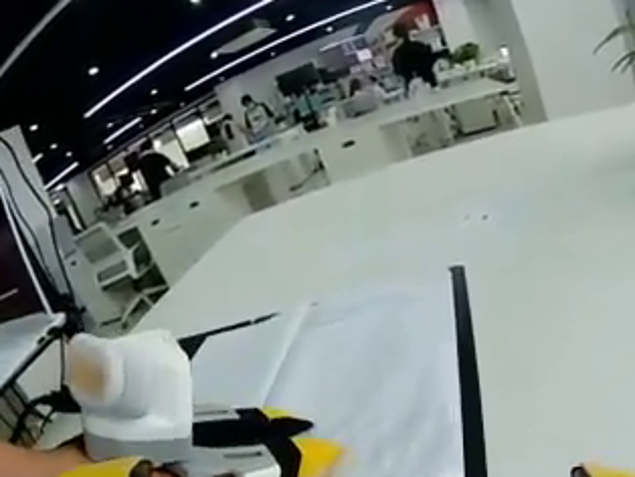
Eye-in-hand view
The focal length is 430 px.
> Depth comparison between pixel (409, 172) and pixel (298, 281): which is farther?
Pixel (409, 172).
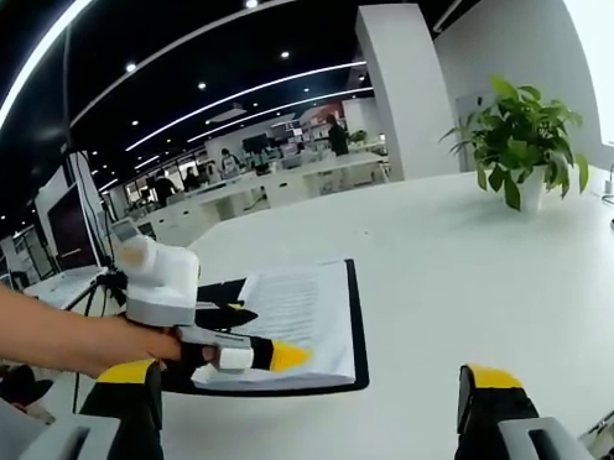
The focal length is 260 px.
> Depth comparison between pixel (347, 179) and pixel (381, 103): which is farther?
Pixel (347, 179).
